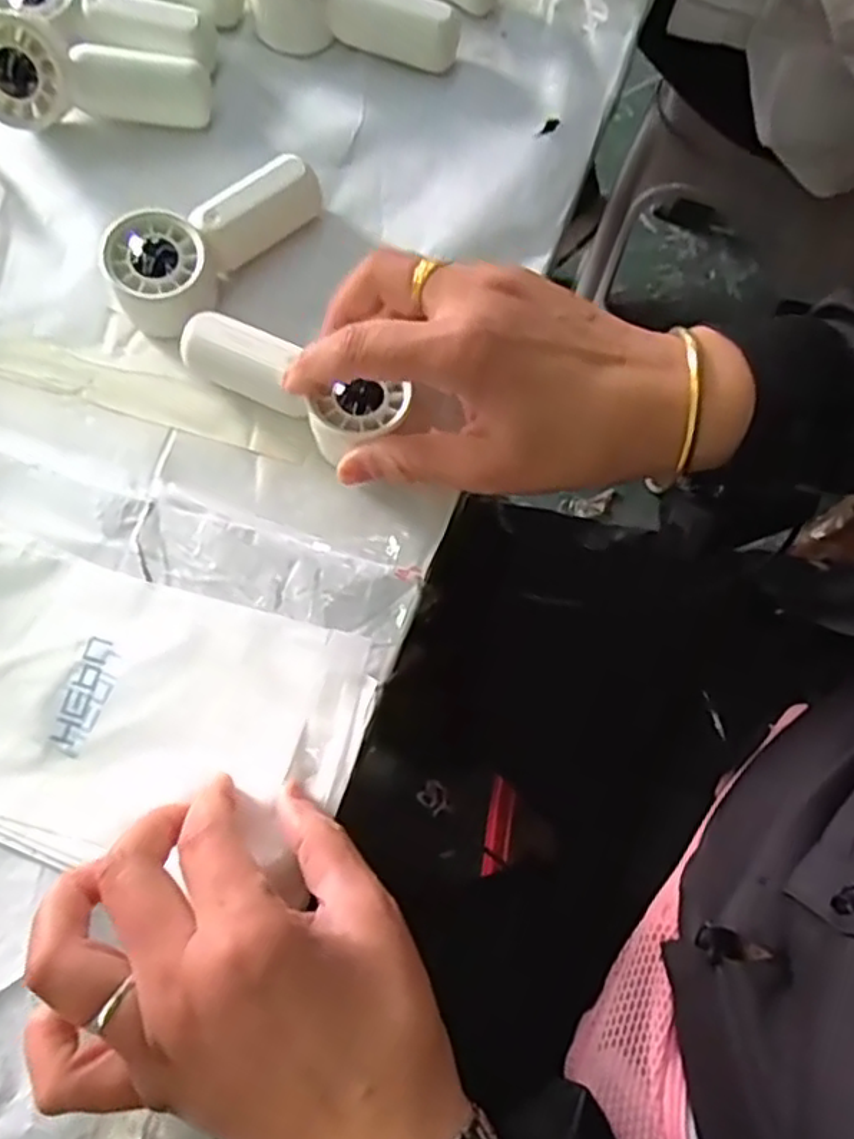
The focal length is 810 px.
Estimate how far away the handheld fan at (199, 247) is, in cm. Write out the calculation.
Opposite edges: (121, 310), (297, 156)
True size ≈ 11.0 cm
Size in the image = sqrt((297 - 121)^2 + (310 - 156)^2) = 234 px
Depth = focal length * true size / size in the image = 810 * 11.0 / 234 = 38.1 cm
